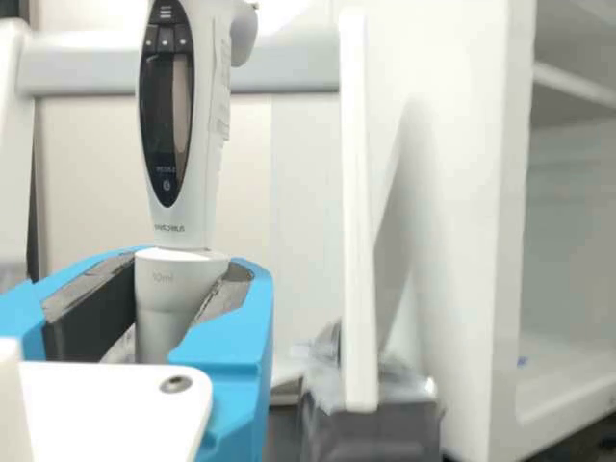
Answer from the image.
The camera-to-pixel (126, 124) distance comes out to one hundred ten centimetres.
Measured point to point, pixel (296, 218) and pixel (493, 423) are thirty-one centimetres apart.
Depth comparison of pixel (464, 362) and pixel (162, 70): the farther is pixel (464, 362).
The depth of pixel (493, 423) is thirty-one centimetres.
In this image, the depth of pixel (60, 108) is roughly one hundred nine centimetres.
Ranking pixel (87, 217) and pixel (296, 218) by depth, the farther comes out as pixel (87, 217).
